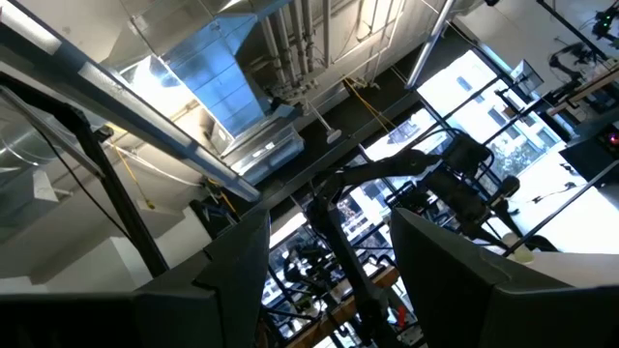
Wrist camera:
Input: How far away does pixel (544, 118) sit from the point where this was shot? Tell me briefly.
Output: Pixel (544, 118) sits 375 cm from the camera.
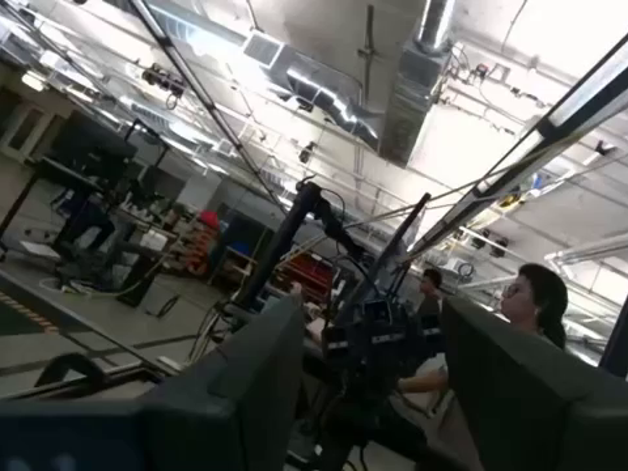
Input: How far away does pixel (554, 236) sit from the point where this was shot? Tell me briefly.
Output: Pixel (554, 236) sits 353 cm from the camera.
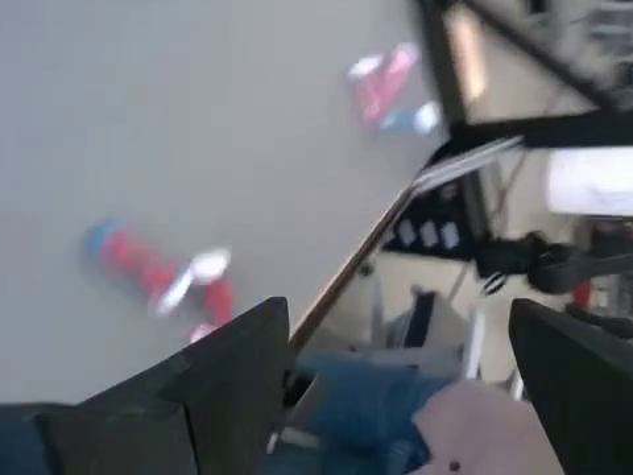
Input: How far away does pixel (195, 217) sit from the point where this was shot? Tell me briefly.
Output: Pixel (195, 217) sits 32 cm from the camera.
